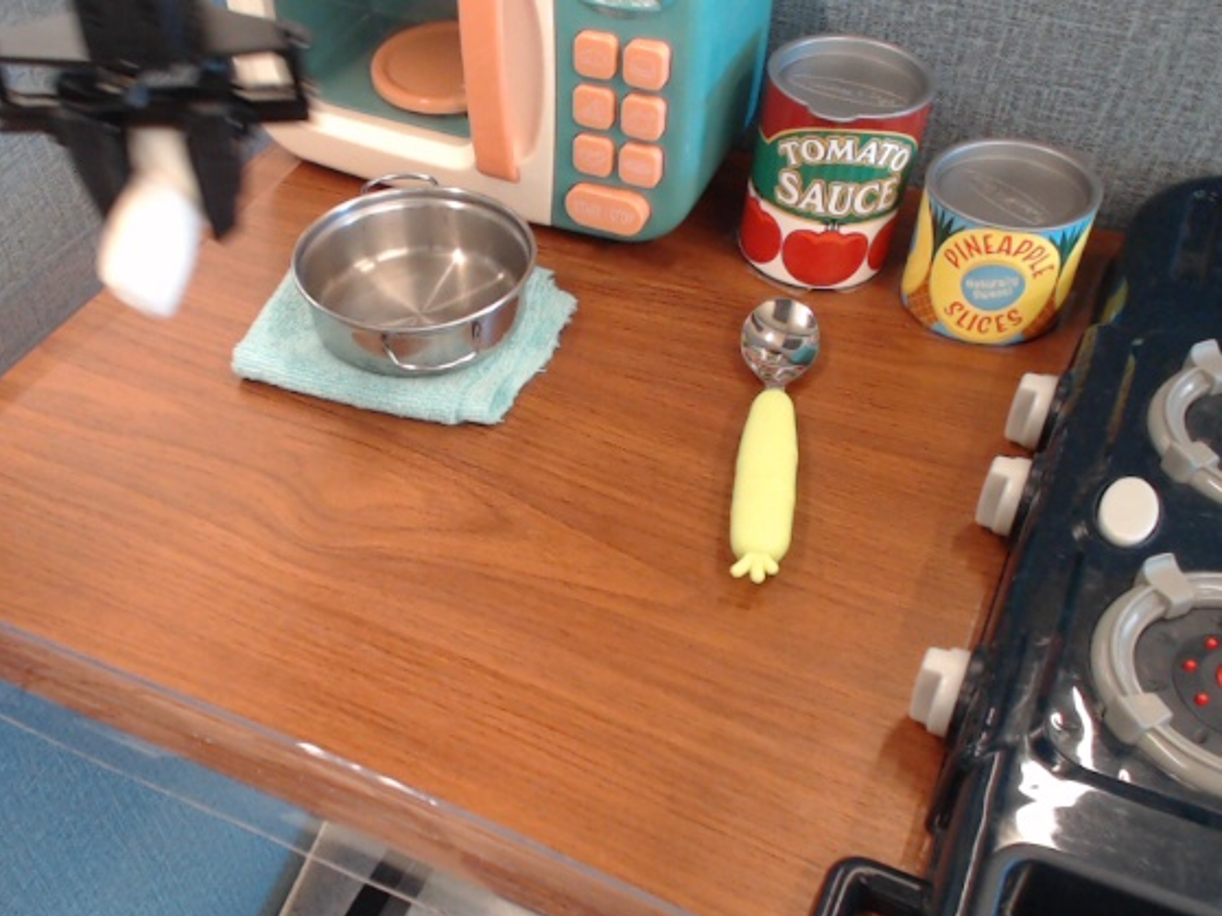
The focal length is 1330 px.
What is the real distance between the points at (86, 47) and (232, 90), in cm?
4.4
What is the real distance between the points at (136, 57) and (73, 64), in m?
0.02
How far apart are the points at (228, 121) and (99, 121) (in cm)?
3.9
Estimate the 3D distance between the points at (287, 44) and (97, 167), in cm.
7.4
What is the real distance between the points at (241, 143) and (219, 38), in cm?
3.2
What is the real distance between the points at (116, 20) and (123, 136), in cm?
5.4
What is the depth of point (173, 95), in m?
0.42
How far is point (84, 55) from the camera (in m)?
0.40
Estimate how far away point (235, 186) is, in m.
0.43
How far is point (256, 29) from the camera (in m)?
0.41
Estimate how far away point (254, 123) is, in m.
0.42
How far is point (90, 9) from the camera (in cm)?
38.5
